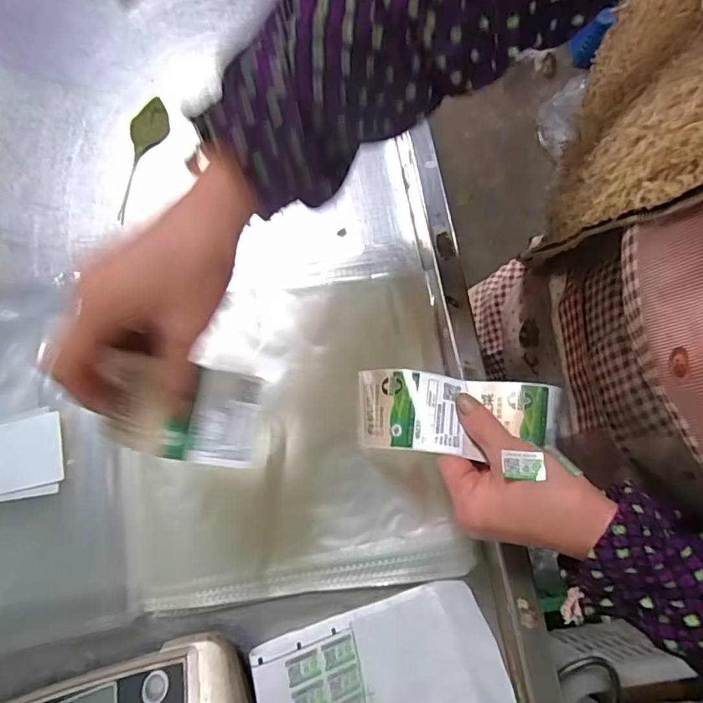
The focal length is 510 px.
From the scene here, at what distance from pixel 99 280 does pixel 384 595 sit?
0.31 metres

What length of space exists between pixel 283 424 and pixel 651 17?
13.68 inches

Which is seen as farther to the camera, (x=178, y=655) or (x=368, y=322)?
(x=368, y=322)

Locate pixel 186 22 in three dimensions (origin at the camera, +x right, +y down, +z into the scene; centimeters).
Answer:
(-17.0, -33.7, 52.7)

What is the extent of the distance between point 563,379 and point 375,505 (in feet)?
0.66

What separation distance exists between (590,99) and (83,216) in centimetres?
42.8

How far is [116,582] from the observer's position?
0.40m

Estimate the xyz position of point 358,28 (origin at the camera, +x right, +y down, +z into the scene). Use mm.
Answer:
(3, -157, 249)

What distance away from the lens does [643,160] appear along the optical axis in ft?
0.78

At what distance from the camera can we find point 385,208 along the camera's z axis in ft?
1.61

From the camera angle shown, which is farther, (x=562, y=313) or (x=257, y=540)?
(x=562, y=313)

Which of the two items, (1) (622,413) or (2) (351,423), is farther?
(2) (351,423)

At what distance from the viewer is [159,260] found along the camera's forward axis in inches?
10.07

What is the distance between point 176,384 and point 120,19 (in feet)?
1.54

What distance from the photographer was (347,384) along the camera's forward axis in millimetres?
442

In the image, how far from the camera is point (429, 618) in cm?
39.5

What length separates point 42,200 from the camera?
18.84 inches

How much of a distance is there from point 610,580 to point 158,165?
1.626ft

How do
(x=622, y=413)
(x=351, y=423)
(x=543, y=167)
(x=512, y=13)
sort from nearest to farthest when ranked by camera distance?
(x=512, y=13)
(x=622, y=413)
(x=351, y=423)
(x=543, y=167)

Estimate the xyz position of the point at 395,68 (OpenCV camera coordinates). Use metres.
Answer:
(0.023, -0.149, 0.270)

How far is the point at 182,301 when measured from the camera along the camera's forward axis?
257 millimetres

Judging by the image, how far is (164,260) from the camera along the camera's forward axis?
0.26 meters

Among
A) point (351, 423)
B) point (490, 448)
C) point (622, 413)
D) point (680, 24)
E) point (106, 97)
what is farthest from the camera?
point (106, 97)
